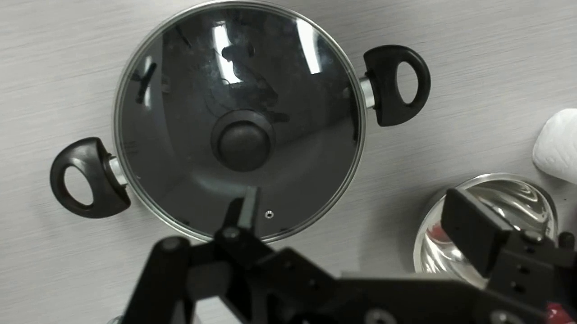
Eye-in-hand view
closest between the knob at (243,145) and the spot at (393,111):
The knob at (243,145)
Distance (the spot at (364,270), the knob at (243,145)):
0.350 m
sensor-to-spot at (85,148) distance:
0.315 m
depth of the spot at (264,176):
0.346 m
